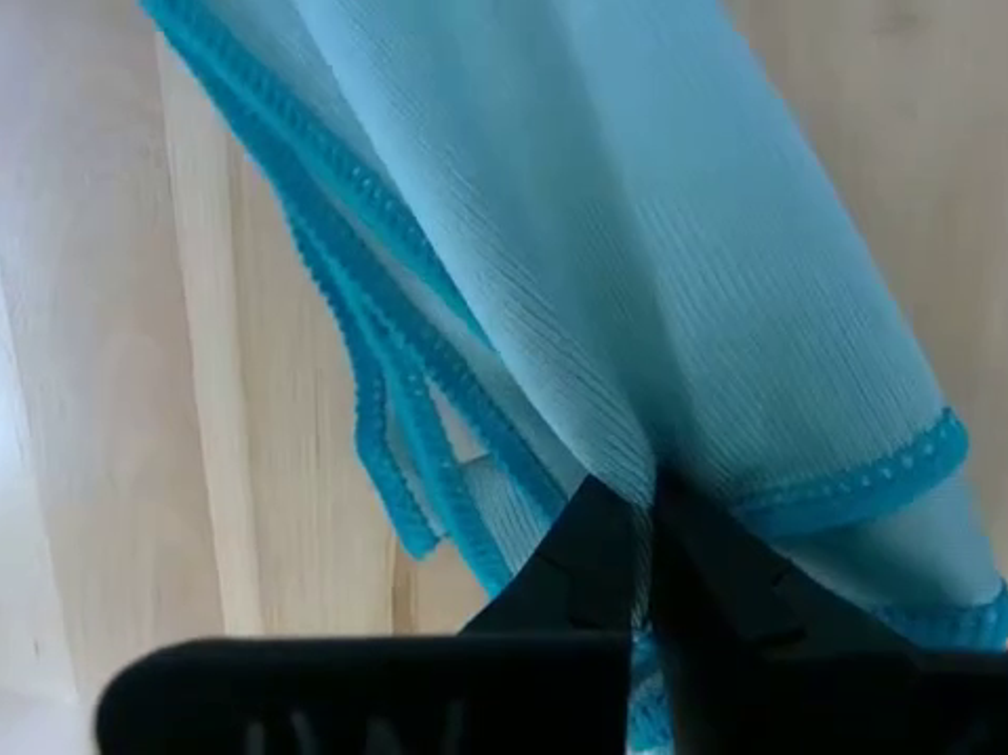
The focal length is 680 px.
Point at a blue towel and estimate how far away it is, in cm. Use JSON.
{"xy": [583, 253], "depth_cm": 9.6}
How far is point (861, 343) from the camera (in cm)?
9.0
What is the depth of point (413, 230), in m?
0.10
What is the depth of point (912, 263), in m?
0.09
